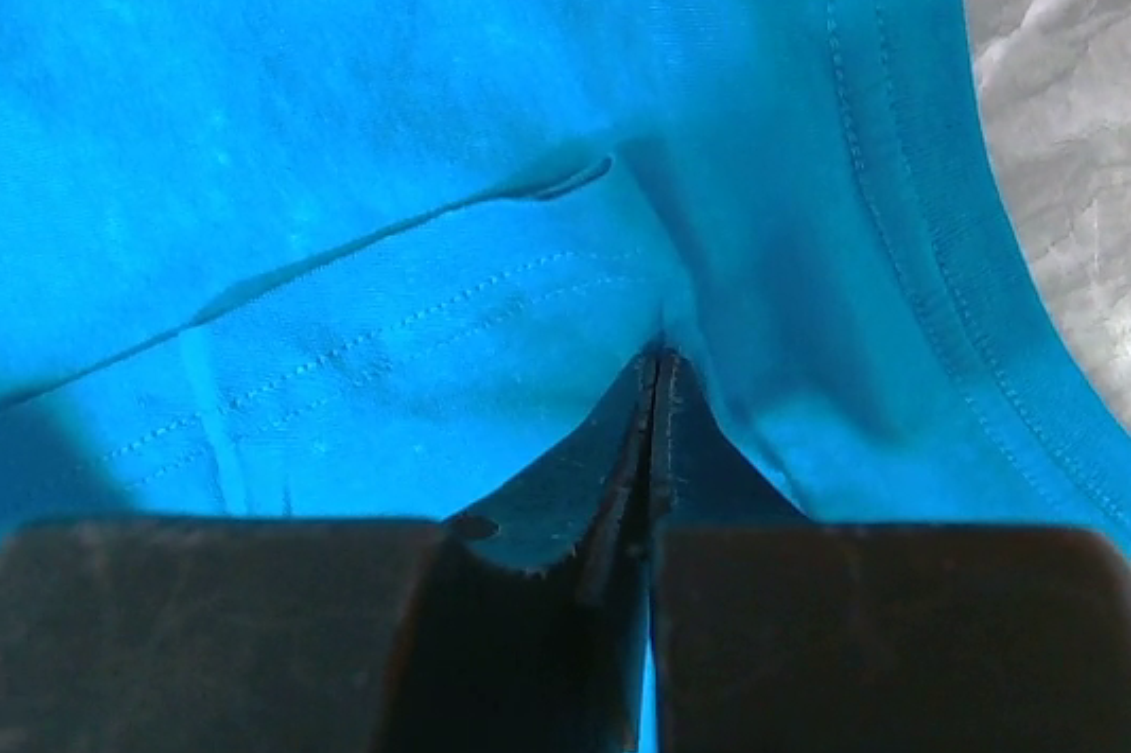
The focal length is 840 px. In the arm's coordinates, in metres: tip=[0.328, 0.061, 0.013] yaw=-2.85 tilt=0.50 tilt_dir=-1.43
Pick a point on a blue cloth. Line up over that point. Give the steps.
Blue cloth: pixel (425, 88)
Going straight down, the gripper lands at: (659, 375)
Offset right in the picture ≈ -0.034 m
Offset up in the picture ≈ 0.052 m
Picture right, in the arm's axes = (cos(yaw), sin(yaw)) = (cos(-2.85), sin(-2.85)) = (-0.958, -0.287)
Picture up, in the arm's axes = (-sin(yaw), cos(yaw)) = (0.287, -0.958)
Move = offset right × picture right + offset up × picture up = -0.034 × (-0.958, -0.287) + 0.052 × (0.287, -0.958) = (0.047, -0.040) m
Goal = tip + move = (0.328, 0.061) + (0.047, -0.040) = (0.375, 0.021) m
Distance to move = √(0.047² + (-0.040)²) = 0.062 m
Lined up to begin with (within 0.02 m)? 0.062 ≥ 0.02, so no
